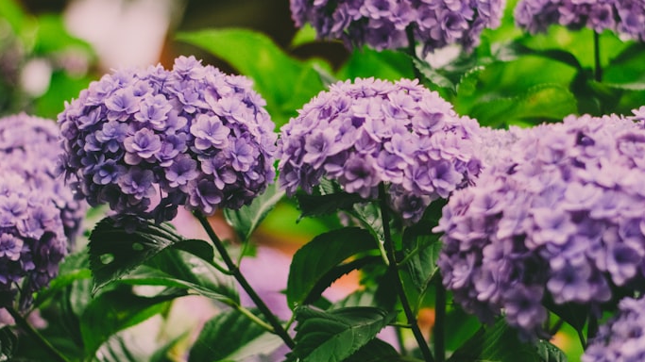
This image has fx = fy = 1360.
1. Please compare the dark green leaf at (x=134, y=247) and the green leaf at (x=262, y=66) and say which is nearer to the camera.
a: the dark green leaf
b: the green leaf
a: the dark green leaf
2. Straight-line distance, the green leaf at (x=262, y=66) to the dark green leaf at (x=134, y=247)?
a: 41 cm
b: 29 cm
c: 20 cm
b: 29 cm
